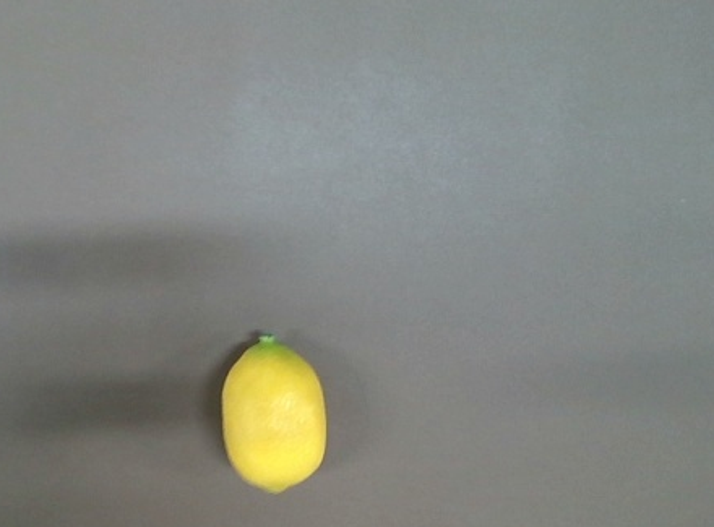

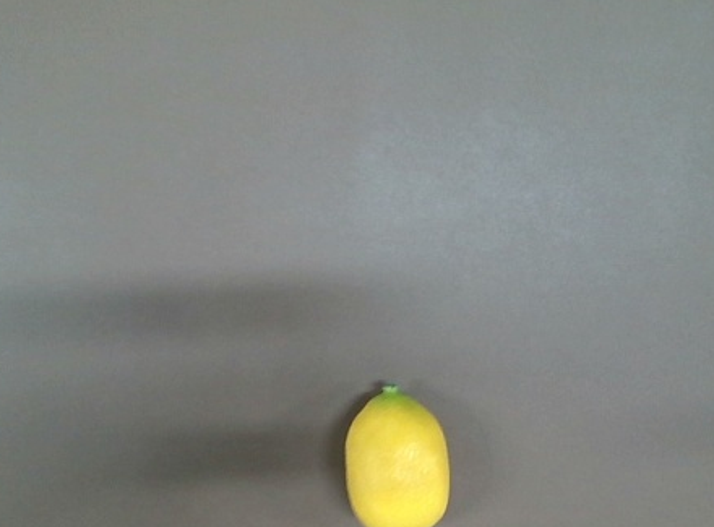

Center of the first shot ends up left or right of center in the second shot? Right
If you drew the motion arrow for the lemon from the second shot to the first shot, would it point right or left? Left
